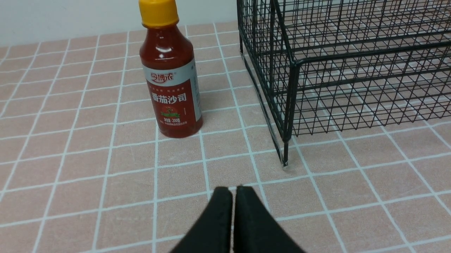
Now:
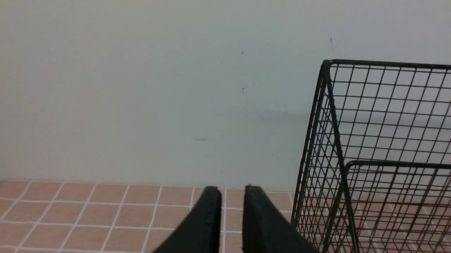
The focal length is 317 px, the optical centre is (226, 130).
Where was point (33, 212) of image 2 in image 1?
[23, 62]
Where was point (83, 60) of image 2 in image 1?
out of view
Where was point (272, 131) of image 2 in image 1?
out of view
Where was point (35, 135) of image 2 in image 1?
out of view
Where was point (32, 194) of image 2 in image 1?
[17, 52]
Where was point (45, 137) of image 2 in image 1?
out of view
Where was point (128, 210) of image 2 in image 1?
[107, 49]
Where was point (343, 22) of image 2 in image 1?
out of view
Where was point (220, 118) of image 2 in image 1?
out of view
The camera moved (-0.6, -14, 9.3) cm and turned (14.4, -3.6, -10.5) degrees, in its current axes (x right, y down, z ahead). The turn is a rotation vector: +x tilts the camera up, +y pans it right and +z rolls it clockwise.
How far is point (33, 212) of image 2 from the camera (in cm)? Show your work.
Same point in image 1: (23, 62)
Lens distortion: small
With the camera's turn undone = (23, 62) rotated by (-14.4, 3.6, 10.5) degrees = (64, 112)
Shift in y = 112 - 212 = -100 px
Pixels from centre = 112 - 130 = -18 px
Depth = (focal length · move down - pixels from centre · move ahead) / shift = (317 · (-14) - (-18) · 9.3) / (-100) = (-4438 - (-167.4)) / (-100) = -4270.6 / (-100) = 42.7 cm
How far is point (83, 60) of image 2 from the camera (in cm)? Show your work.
Same point in image 1: out of view, so can't triangulate
Depth ≈ 38.8 cm
